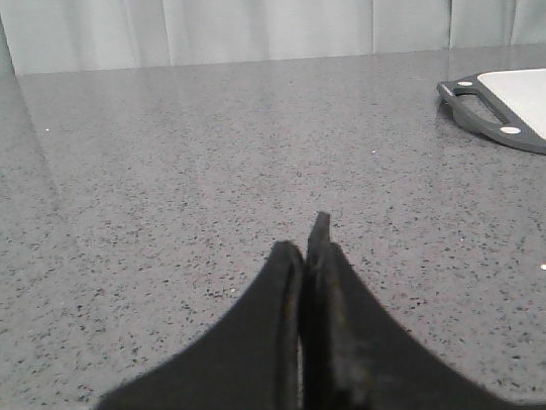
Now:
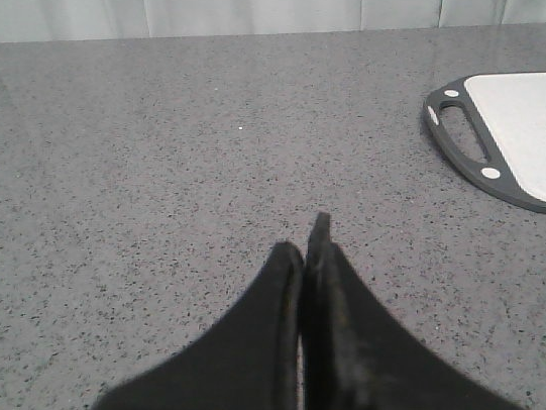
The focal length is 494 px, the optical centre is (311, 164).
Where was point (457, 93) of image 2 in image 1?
[471, 83]
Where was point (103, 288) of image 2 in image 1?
[107, 224]
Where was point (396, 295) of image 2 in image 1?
[415, 219]
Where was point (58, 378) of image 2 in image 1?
[51, 289]
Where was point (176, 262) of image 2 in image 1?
[184, 203]
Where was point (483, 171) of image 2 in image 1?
[503, 129]
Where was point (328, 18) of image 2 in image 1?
[341, 43]
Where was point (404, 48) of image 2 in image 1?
[416, 63]
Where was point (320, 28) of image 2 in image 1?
[334, 54]
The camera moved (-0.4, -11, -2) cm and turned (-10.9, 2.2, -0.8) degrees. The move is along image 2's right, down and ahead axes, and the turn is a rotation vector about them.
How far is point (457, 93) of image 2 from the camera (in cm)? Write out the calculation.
In image 1: (471, 83)
Lens distortion: small
Corrected for the turn = (471, 83) rotated by (10.9, -2.2, 0.8) degrees = (460, -14)
Shift in y = -14 - 93 = -107 px
Pixels from centre = -14 - 164 = -178 px
Depth = (focal length × move down - pixels from centre × move ahead) / shift = (494 × (-11) - (-178) × (-2)) / (-107) = (-5434 - 356) / (-107) = -5790 / (-107) = 54.1 cm
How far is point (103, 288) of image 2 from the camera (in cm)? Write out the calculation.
In image 1: (107, 224)
Lens distortion: small
Corrected for the turn = (107, 224) rotated by (10.9, -2.2, 0.8) degrees = (85, 127)
Shift in y = 127 - 288 = -161 px
Pixels from centre = 127 - 164 = -37 px
Depth = (focal length × move down - pixels from centre × move ahead) / shift = (494 × (-11) - (-37) × (-2)) / (-161) = (-5434 - 74) / (-161) = -5508 / (-161) = 34.2 cm
